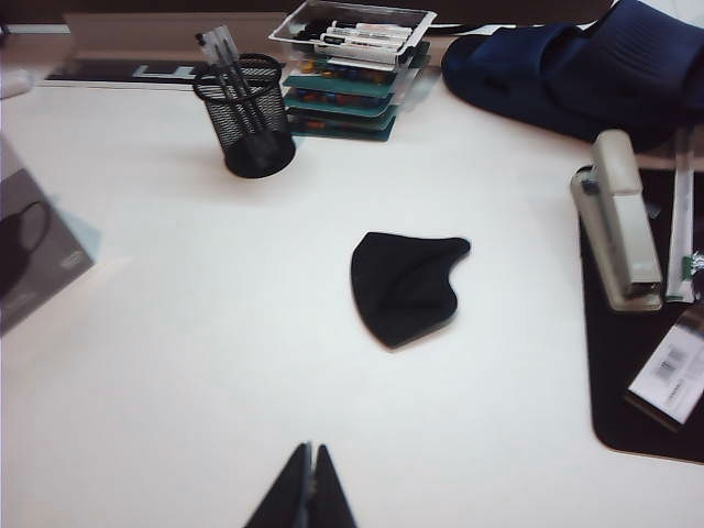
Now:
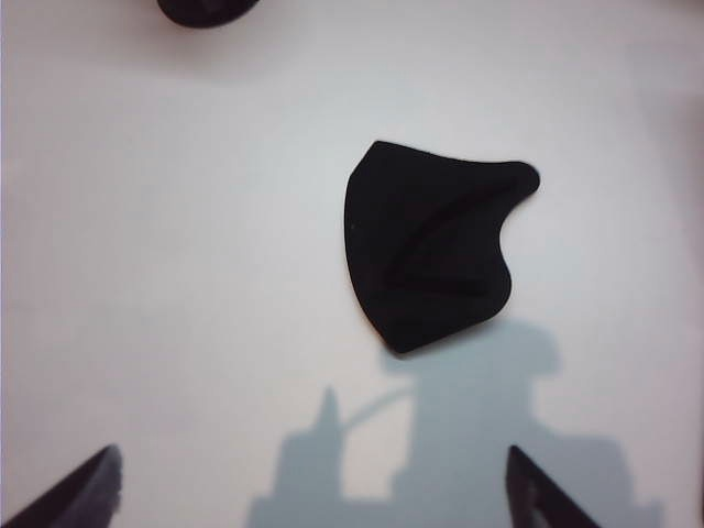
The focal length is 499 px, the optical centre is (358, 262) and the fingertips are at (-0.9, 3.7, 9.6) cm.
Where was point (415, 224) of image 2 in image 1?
[395, 273]
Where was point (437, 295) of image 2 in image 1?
[412, 309]
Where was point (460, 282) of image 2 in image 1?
[425, 301]
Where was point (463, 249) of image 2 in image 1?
[426, 284]
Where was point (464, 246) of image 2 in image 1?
[426, 283]
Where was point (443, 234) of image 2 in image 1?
[413, 277]
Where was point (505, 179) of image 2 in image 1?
[448, 247]
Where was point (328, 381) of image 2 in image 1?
[347, 363]
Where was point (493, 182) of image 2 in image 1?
[441, 248]
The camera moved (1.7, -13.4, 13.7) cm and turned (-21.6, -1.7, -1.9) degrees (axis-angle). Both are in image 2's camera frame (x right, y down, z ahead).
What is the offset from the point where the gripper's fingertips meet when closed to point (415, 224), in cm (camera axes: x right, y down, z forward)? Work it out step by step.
Match in image 1: (395, 273)
Lens distortion: small
Corrected for the turn = (395, 273) rotated by (21.6, 1.7, 1.9) degrees = (416, 78)
Disparity in y = 78 - 224 = -146 px
Pixels from centre = 78 - 262 = -184 px
Depth = (focal length × move down - pixels from centre × move ahead) / disparity = (499 × (-13.4) - (-184) × 13.7) / (-146) = (-6686.6 - (-2520.8)) / (-146) = -4165.8 / (-146) = 28.5 cm
Right of the camera = (x - centre x) × depth / focal length = (415 - 358) × 28.5 / 499 = 3.3 cm
Down from the camera = (y - centre y) × depth / focal length = (224 - 262) × 28.5 / 499 = -2.2 cm
From the fingertips = (right, down, depth) - fingertips = (3.3, -2.2, 28.5) - (-0.9, 3.7, 9.6) = (4.2, -5.9, 18.9) cm
Would the fingertips close on that exact spot? no
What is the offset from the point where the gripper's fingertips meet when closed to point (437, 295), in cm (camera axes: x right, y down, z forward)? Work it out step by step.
Match in image 1: (412, 309)
Lens distortion: small
Corrected for the turn = (412, 309) rotated by (21.6, 1.7, 1.9) degrees = (431, 119)
Disparity in y = 119 - 295 = -176 px
Pixels from centre = 119 - 262 = -143 px
Depth = (focal length × move down - pixels from centre × move ahead) / disparity = (499 × (-13.4) - (-143) × 13.7) / (-176) = (-6686.6 - (-1959.1)) / (-176) = -4727.5 / (-176) = 26.9 cm
Right of the camera = (x - centre x) × depth / focal length = (437 - 358) × 26.9 / 499 = 4.3 cm
Down from the camera = (y - centre y) × depth / focal length = (295 - 262) × 26.9 / 499 = 1.8 cm
From the fingertips = (right, down, depth) - fingertips = (4.3, 1.8, 26.9) - (-0.9, 3.7, 9.6) = (5.2, -1.9, 17.3) cm
Would the fingertips close on that exact spot? no
